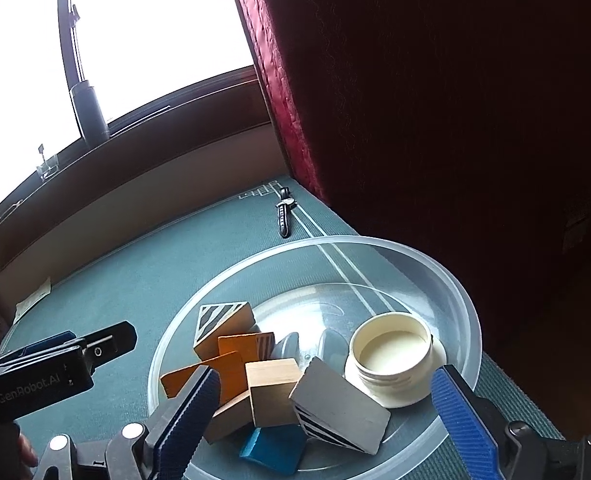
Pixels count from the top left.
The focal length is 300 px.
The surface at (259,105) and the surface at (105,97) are 452 millimeters apart.
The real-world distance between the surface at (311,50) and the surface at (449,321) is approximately 404 millimeters.
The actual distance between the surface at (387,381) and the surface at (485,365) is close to 70 millimeters.
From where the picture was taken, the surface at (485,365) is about 147 millimeters away.
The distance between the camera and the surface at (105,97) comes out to 632 millimeters.
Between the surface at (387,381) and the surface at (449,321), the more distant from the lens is the surface at (449,321).
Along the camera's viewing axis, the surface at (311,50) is 377 millimeters out.
